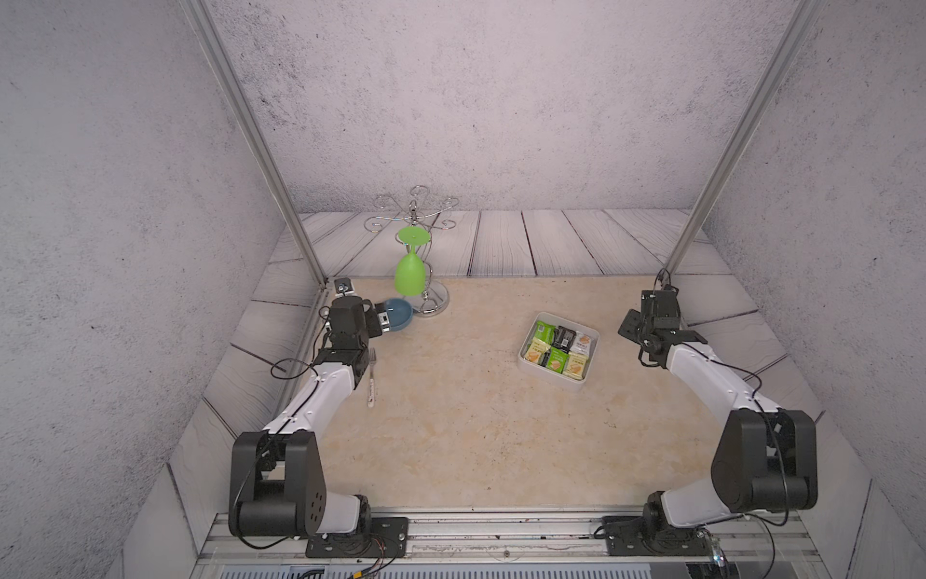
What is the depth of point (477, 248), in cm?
118.8
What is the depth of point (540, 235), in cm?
114.8
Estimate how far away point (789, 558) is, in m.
0.722
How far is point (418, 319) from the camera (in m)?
1.141
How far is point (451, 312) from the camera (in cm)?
114.8
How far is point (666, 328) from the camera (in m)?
0.698
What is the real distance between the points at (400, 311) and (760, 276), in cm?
94.4
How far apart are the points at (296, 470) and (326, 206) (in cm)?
82.9
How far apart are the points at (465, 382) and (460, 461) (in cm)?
20.5
